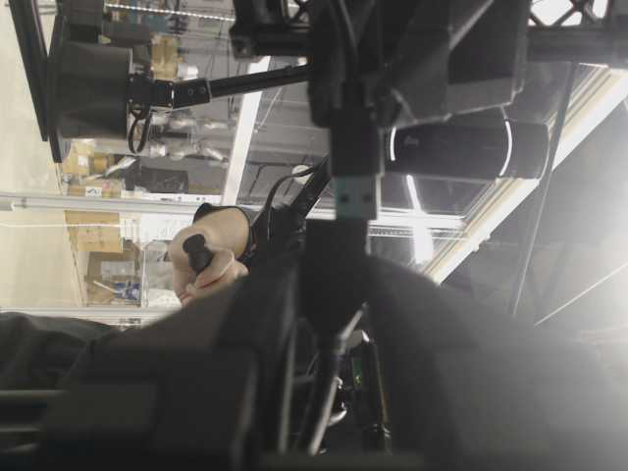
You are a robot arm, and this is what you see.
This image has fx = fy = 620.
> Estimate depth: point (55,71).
around 70.4 centimetres
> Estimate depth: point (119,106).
around 74.1 centimetres
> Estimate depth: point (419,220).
around 293.5 centimetres
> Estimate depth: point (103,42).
around 78.1 centimetres
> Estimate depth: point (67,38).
around 73.8 centimetres
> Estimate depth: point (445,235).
around 294.0 centimetres
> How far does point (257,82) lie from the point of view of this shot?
around 82.8 centimetres
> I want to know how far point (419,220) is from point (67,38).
around 235.4 centimetres
